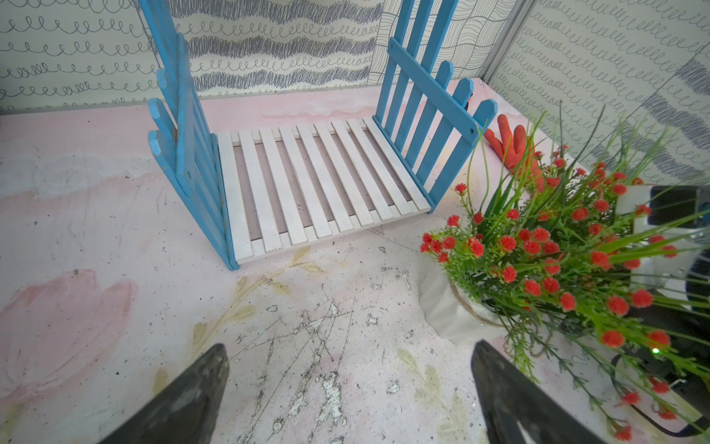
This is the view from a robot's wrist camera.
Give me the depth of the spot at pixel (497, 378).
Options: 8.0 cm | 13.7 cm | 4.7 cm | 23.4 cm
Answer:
8.0 cm
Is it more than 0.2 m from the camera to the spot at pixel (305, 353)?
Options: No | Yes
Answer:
Yes
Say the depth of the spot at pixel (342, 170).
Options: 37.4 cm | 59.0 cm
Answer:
37.4 cm
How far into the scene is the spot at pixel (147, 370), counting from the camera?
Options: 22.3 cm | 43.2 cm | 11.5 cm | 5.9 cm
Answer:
22.3 cm
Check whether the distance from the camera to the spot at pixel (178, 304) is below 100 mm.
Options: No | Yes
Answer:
No
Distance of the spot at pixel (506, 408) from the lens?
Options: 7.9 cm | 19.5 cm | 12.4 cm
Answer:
7.9 cm
